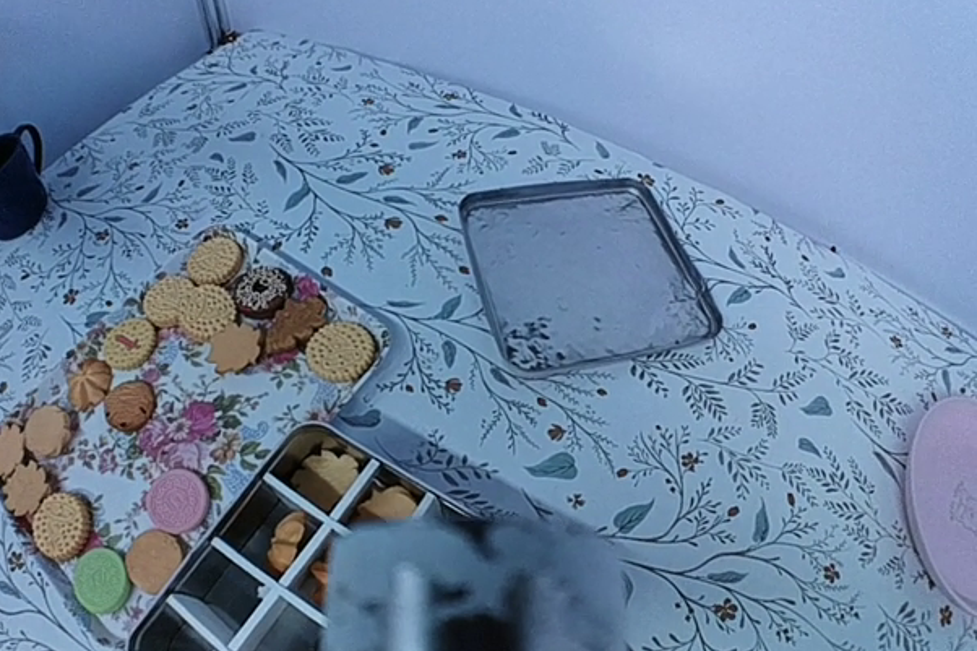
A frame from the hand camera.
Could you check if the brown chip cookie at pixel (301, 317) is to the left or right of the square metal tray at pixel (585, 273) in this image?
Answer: left
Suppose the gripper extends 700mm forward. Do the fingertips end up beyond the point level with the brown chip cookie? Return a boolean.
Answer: true
